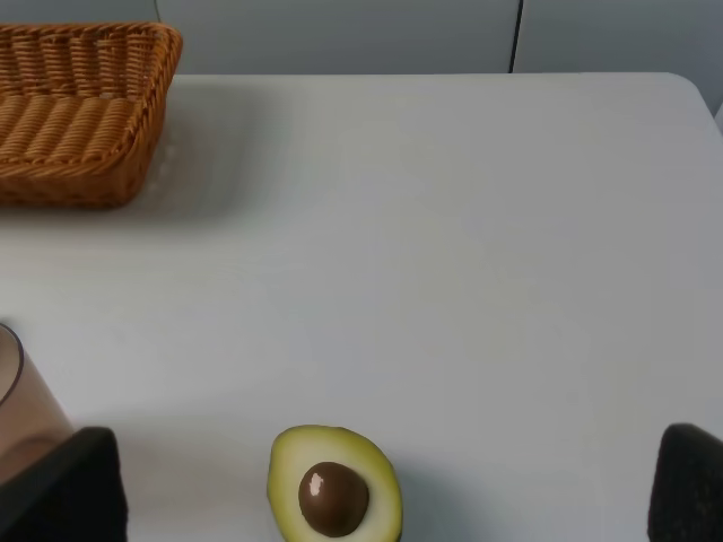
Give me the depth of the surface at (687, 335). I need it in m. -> about 0.459 m
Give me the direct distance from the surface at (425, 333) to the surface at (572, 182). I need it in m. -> about 0.196 m
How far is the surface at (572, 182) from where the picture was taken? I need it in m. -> about 0.556 m
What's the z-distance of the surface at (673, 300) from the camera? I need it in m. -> about 0.478 m
